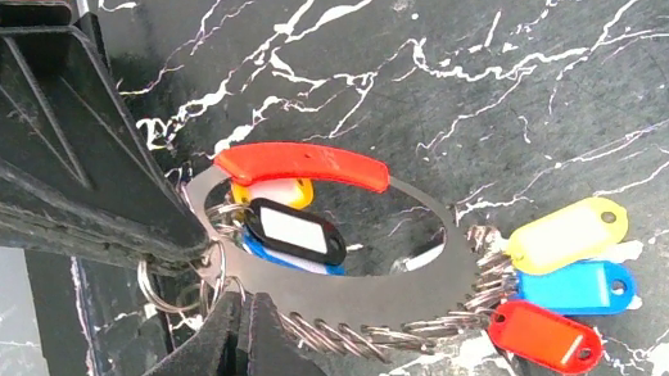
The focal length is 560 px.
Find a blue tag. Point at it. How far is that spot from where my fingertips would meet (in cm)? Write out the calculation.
Where the fingertips would meet: at (243, 304), depth ≈ 14.9 cm
Blue tag: at (587, 289), depth ≈ 21.8 cm
Ahead = object depth - fingertip depth = 21.8 - 14.9 = 6.9 cm
Right of the fingertips ≈ 13.2 cm
Down from the fingertips ≈ 0.3 cm
Distance = sqrt(ahead^2 + right^2 + down^2) = sqrt(6.9^2 + 13.2^2 + 0.3^2) = 14.9 cm
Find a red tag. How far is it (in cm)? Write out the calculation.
Position in the image: (534, 334)
Edge pixels: (536, 362), (556, 314)
Apparent size = sqrt((556 - 536)^2 + (362 - 314)^2) = 52 px
True size ≈ 2.1 cm
Distance from the camera = focal length * true size / apparent size = 560 * 2.1 / 52 = 22.6 cm
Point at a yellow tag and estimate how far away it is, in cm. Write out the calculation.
Position in the image: (561, 239)
Edge pixels: (557, 210), (579, 260)
Apparent size = sqrt((579 - 557)^2 + (260 - 210)^2) = 55 px
True size ≈ 2.2 cm
Distance from the camera = focal length * true size / apparent size = 560 * 2.2 / 55 = 22.4 cm
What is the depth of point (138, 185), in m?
0.162
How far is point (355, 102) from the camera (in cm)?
29.8
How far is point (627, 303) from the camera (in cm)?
21.1
